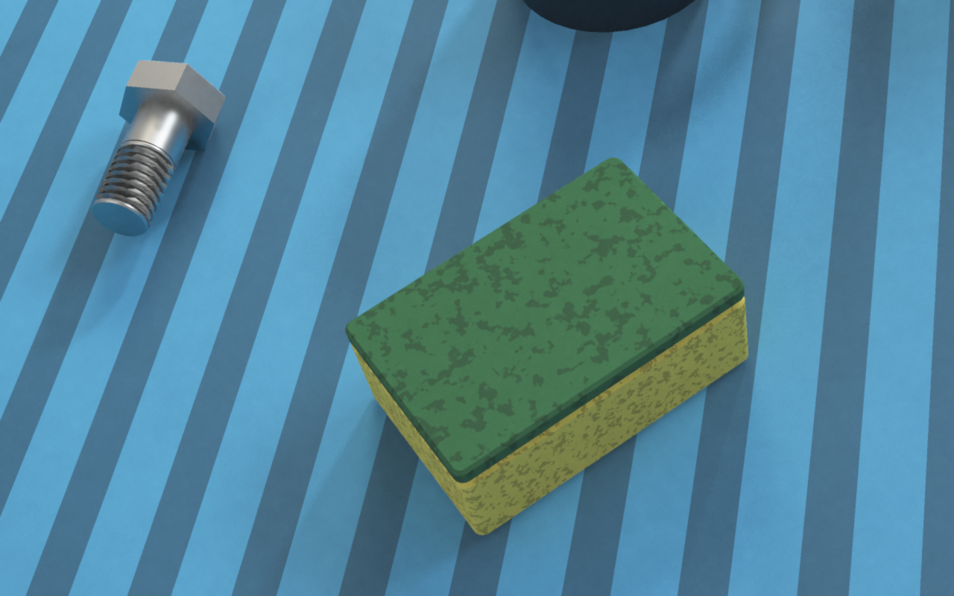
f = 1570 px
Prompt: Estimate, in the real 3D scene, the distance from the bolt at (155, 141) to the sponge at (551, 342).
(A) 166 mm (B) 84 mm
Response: A

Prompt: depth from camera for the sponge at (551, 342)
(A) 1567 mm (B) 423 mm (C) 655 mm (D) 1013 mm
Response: B

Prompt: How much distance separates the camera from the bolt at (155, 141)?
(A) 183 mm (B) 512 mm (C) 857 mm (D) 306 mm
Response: B

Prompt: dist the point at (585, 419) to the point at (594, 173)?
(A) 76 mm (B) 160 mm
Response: A

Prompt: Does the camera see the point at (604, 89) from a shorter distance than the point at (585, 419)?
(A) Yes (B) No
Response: B

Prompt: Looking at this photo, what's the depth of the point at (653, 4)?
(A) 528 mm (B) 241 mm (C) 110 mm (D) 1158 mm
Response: A

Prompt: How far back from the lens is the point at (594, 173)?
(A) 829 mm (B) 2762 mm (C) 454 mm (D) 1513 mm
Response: C

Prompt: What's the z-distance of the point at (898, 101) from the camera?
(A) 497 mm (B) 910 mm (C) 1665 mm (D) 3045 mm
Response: A

